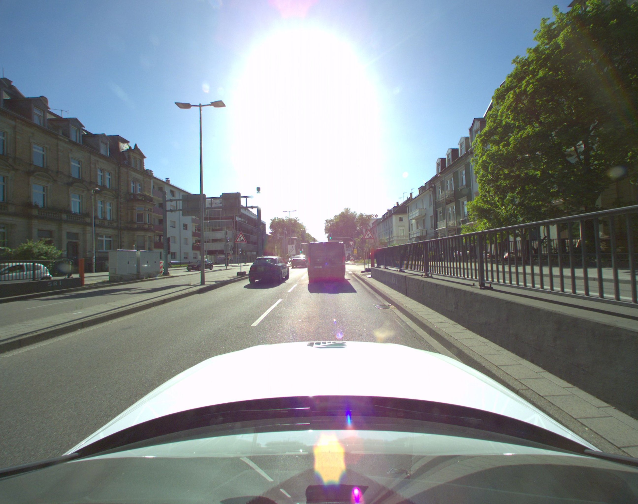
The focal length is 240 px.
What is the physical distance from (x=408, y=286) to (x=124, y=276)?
765 inches

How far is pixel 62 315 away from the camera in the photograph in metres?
5.71

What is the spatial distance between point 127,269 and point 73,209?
19.4 metres

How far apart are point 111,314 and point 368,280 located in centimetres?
969

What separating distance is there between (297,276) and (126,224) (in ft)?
98.6

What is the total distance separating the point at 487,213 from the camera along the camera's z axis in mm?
16890

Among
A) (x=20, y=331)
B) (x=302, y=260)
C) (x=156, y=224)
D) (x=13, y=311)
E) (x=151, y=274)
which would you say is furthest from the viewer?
(x=156, y=224)

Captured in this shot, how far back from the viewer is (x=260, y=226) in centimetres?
2109

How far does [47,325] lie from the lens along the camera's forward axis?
15.7ft

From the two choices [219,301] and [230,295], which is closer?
[219,301]

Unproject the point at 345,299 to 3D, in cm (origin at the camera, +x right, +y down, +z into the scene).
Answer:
(74, 159, 793)

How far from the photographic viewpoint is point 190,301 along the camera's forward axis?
308 inches

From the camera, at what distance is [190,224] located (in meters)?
47.6

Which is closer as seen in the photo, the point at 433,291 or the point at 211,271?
the point at 433,291

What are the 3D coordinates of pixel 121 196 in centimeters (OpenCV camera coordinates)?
(-2690, -718, 3181)

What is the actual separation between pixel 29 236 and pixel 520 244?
116ft

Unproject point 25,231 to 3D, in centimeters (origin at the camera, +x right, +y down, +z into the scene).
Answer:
(-2714, -169, 2177)

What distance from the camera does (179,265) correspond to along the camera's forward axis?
39896 millimetres

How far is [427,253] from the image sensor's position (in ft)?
21.4

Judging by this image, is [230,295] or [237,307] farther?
[230,295]

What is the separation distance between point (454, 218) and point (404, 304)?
3041 centimetres

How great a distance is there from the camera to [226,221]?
2744 inches

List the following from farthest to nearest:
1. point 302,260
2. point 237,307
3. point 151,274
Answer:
point 302,260
point 151,274
point 237,307
